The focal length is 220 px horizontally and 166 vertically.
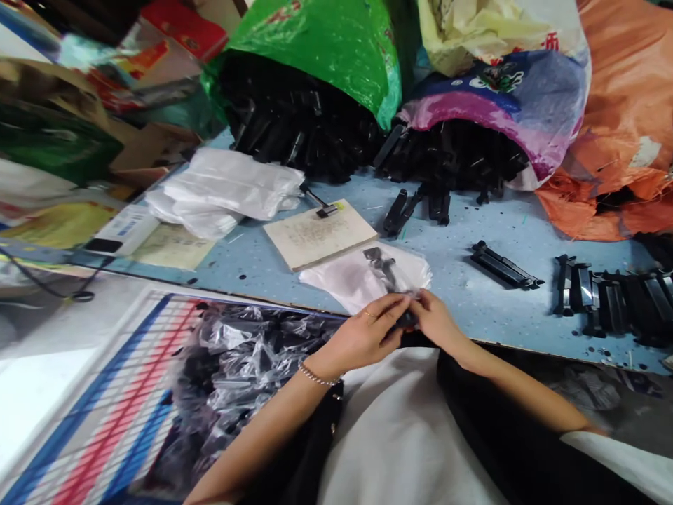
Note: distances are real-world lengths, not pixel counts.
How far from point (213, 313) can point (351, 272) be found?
696mm

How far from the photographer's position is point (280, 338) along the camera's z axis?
78.6 cm

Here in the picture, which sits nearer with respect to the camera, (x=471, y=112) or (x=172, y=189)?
(x=471, y=112)

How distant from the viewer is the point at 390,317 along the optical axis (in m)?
0.30

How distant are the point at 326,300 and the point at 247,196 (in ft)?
1.05

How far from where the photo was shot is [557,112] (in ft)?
1.07

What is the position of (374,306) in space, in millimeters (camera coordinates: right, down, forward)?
(53, 100, 309)

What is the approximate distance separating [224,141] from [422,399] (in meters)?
0.93

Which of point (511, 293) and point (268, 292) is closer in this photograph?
point (511, 293)

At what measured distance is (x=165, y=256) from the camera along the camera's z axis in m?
0.61

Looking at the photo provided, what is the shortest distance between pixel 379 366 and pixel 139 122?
1646mm

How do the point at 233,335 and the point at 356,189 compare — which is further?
the point at 233,335

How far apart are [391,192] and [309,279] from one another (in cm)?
33.1

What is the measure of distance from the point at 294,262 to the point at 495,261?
407 millimetres

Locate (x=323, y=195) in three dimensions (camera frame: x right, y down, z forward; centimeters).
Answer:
(-2.5, -18.8, 58.7)

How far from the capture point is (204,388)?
0.92 metres

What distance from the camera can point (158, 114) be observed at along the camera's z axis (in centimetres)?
133.6

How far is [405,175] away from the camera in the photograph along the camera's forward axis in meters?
0.53

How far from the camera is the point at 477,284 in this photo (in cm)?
39.3

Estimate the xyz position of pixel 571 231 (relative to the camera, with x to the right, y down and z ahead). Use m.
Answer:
(0.517, -0.064, 0.361)

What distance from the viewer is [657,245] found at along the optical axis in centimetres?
28.3
